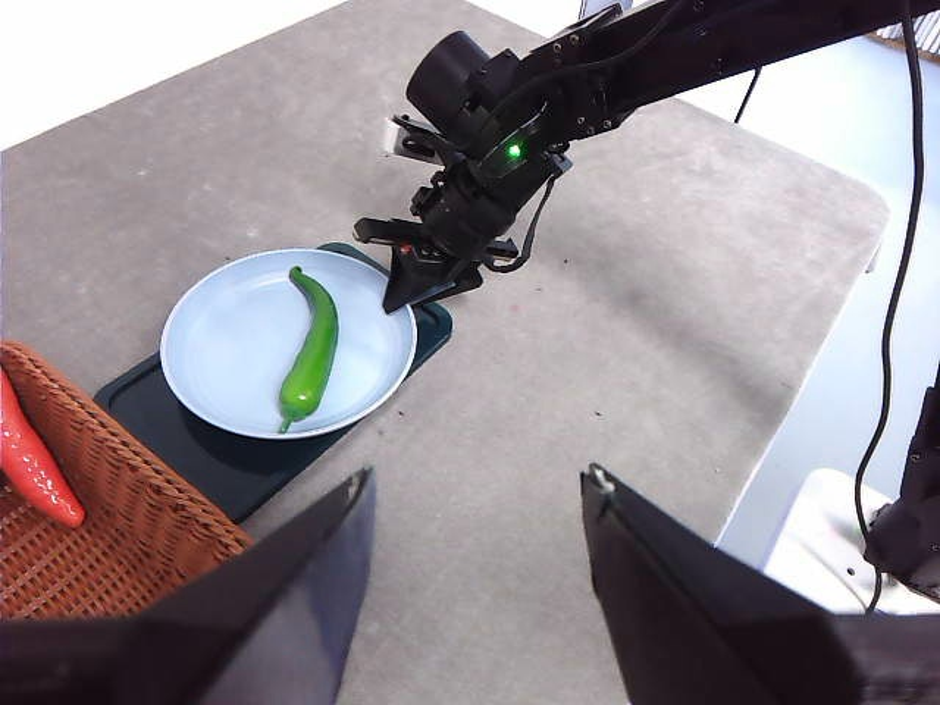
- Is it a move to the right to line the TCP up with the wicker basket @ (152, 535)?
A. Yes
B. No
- B.
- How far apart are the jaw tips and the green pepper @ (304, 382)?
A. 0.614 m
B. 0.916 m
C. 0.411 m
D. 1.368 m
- C.
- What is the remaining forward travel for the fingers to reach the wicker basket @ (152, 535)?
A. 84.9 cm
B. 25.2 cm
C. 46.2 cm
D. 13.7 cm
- B.
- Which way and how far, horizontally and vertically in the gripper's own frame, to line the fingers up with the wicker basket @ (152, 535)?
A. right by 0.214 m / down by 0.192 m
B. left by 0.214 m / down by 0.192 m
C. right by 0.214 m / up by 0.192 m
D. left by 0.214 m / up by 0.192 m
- B.
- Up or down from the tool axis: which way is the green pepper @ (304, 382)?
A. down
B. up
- A.
